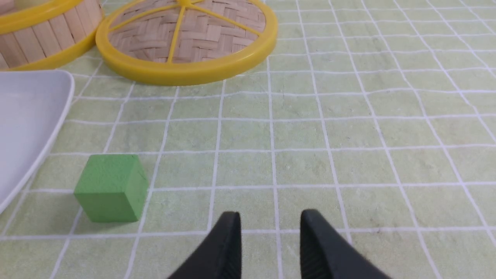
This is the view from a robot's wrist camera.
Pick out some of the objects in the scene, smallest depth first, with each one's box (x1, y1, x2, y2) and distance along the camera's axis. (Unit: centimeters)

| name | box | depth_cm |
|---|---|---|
| green block | [74, 154, 148, 222] | 23.3 |
| white plate | [0, 70, 74, 213] | 34.2 |
| yellow woven basket | [0, 0, 103, 71] | 37.9 |
| yellow woven lid | [97, 0, 277, 85] | 39.6 |

